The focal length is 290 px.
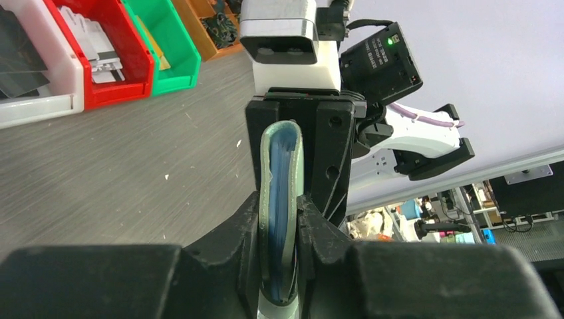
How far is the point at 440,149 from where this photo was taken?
43.1cm

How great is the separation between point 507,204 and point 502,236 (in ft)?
14.619

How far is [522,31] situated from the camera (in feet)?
2.225

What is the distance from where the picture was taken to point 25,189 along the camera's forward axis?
345 mm

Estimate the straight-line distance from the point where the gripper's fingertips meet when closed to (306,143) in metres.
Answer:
0.059

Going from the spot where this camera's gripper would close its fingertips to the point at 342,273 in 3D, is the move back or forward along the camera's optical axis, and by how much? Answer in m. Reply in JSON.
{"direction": "back", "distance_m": 0.113}

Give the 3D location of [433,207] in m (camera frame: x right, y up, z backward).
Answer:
(0.583, -0.175, -1.098)

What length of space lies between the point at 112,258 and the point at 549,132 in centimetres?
102.6

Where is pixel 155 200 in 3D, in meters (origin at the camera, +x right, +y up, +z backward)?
(-0.211, -0.065, -0.480)

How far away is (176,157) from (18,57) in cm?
26.0

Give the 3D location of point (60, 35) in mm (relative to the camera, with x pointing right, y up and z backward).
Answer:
(-282, 161, -362)

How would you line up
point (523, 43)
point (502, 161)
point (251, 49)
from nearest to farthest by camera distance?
point (251, 49)
point (523, 43)
point (502, 161)

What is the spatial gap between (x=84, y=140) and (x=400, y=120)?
0.444 metres

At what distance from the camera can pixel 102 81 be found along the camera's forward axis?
460 millimetres

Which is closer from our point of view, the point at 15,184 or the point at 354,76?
the point at 354,76

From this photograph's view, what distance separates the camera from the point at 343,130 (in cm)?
17.6

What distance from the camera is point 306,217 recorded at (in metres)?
0.102

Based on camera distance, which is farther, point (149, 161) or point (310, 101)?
point (149, 161)

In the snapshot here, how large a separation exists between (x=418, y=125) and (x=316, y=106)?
0.838 ft

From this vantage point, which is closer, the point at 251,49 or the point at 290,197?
the point at 290,197

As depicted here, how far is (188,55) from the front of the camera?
1.892ft

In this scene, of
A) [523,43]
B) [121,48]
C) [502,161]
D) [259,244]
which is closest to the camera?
[259,244]

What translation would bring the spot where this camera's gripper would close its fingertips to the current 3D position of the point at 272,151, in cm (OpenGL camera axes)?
(-0.2, 2.3, 0.8)

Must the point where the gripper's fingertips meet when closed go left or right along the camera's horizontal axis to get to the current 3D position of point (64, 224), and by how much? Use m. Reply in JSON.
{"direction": "left", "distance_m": 0.277}

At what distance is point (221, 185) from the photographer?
2.034 feet

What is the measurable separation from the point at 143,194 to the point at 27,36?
0.261 m

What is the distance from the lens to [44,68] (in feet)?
1.236
